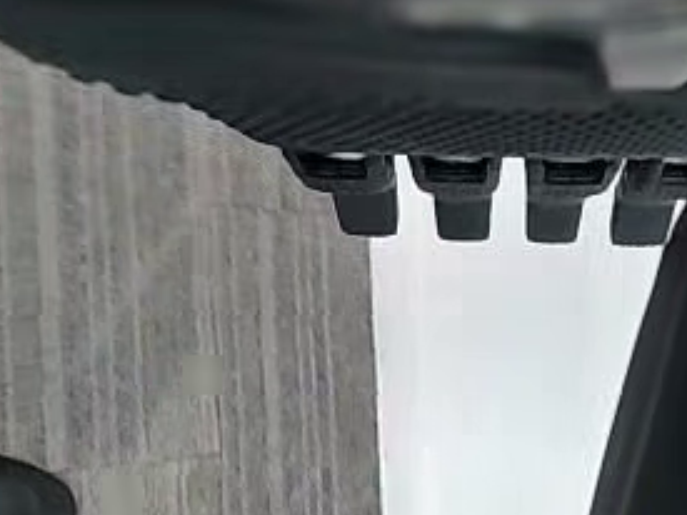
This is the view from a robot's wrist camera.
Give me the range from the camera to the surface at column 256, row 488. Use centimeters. ~70.7 cm
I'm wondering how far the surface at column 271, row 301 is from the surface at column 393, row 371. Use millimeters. ~132 mm
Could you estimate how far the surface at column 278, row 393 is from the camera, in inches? ~28.5 in
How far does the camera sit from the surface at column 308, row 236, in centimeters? ~75.0 cm
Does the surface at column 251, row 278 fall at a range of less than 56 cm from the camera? no
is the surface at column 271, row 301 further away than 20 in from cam yes
